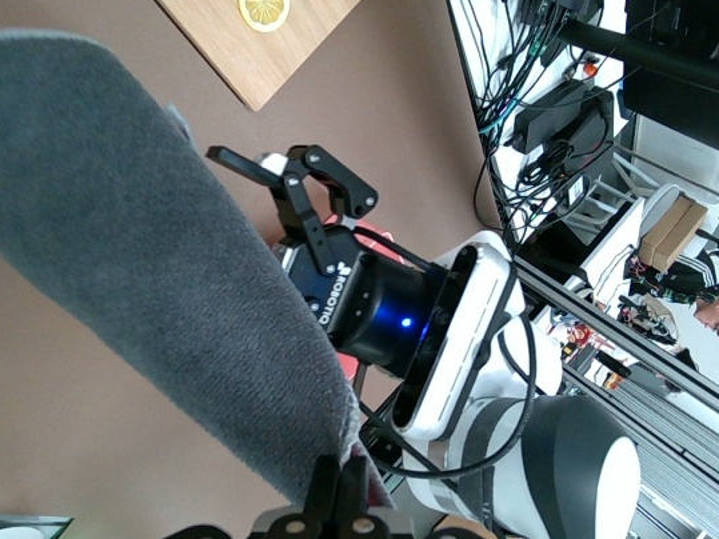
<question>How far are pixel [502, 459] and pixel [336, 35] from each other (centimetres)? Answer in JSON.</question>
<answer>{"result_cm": 55}</answer>
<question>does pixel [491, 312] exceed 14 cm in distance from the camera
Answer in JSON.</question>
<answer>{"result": true}</answer>
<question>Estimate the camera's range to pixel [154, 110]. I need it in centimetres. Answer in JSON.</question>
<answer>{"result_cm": 18}</answer>
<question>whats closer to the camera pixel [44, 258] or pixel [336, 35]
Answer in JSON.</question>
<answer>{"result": "pixel [44, 258]"}</answer>
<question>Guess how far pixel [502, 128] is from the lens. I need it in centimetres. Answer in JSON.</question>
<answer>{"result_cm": 101}</answer>
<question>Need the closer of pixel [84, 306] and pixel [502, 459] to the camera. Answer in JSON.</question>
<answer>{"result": "pixel [84, 306]"}</answer>
